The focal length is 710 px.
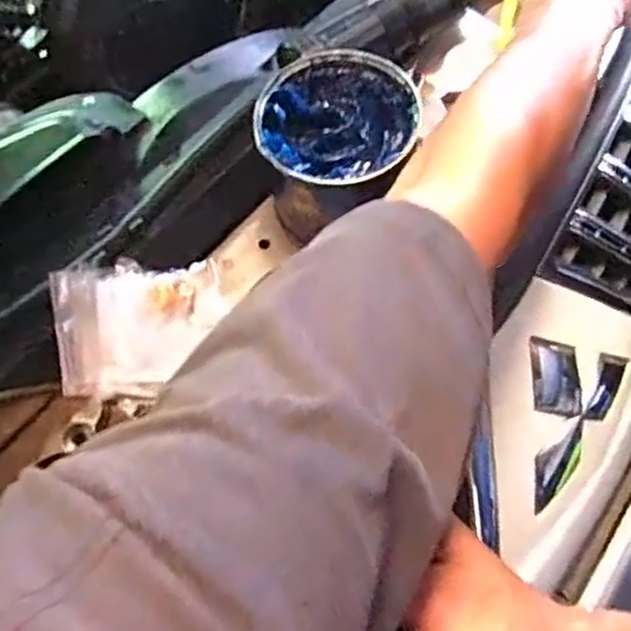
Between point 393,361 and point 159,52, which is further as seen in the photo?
point 159,52

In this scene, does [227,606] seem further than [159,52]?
No

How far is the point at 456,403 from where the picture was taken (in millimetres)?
281

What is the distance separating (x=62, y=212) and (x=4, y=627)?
354 mm

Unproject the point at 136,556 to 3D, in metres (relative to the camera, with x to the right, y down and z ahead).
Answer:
(-0.043, 0.058, 0.194)

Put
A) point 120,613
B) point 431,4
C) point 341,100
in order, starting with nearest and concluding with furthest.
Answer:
1. point 120,613
2. point 341,100
3. point 431,4

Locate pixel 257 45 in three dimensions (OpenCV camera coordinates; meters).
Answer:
(-0.047, -0.220, 0.571)

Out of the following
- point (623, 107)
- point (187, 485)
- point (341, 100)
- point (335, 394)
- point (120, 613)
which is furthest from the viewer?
point (623, 107)

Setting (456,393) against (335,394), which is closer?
(335,394)

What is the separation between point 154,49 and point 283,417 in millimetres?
526

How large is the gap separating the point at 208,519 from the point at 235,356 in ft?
0.26

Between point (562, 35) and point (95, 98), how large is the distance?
1.128ft

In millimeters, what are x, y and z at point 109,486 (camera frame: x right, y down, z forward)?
(-53, 44, 208)

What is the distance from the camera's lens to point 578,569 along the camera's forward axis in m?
0.60

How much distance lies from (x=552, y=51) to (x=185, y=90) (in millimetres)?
282

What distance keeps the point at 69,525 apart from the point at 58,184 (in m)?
0.34

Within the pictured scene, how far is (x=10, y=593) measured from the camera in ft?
0.64

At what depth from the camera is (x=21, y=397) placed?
1.528 ft

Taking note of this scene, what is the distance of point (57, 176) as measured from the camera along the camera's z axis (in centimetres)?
50.0

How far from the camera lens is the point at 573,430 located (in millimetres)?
543

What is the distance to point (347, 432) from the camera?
24.0 cm

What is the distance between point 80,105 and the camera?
0.54 meters

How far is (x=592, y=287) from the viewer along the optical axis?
559 mm
